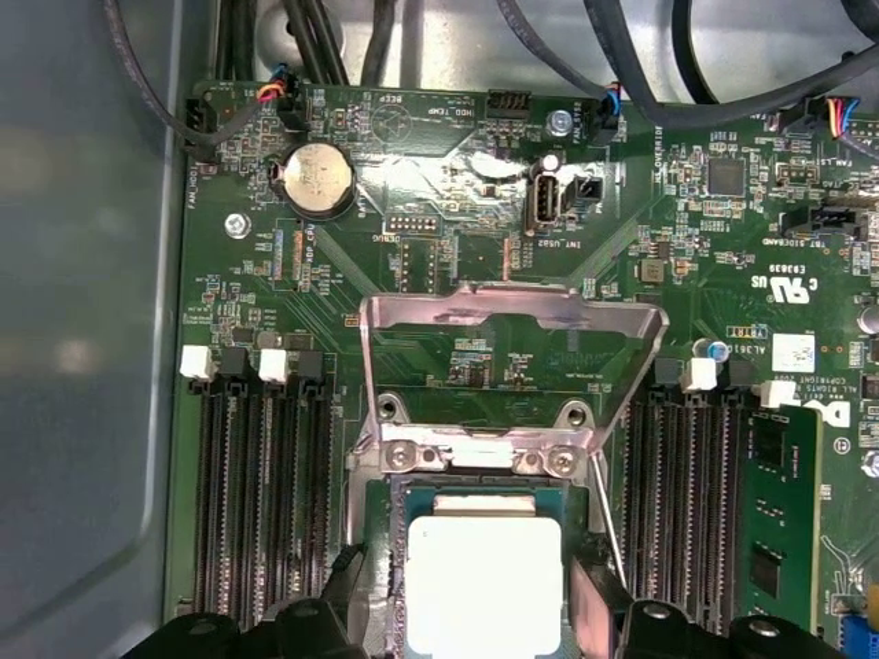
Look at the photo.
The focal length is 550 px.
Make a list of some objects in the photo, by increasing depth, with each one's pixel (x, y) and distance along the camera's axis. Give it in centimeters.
black cable: [519, 28], 11.6 cm
black cable: [607, 19], 11.7 cm
black cable: [121, 43], 12.4 cm
black memory slot: [210, 405], 15.6 cm
green motherboard: [743, 468], 15.7 cm
black memory slot: [238, 418], 15.7 cm
black memory slot: [217, 482], 15.7 cm
black memory slot: [250, 472], 15.7 cm
black memory slot: [280, 493], 15.8 cm
black memory slot: [315, 440], 15.8 cm
black memory slot: [677, 464], 16.0 cm
black memory slot: [632, 544], 16.0 cm
black cable: [688, 67], 17.0 cm
black cable: [298, 24], 17.4 cm
black cable: [326, 51], 17.4 cm
black cable: [223, 66], 17.5 cm
black cable: [239, 19], 17.8 cm
black cable: [383, 19], 17.9 cm

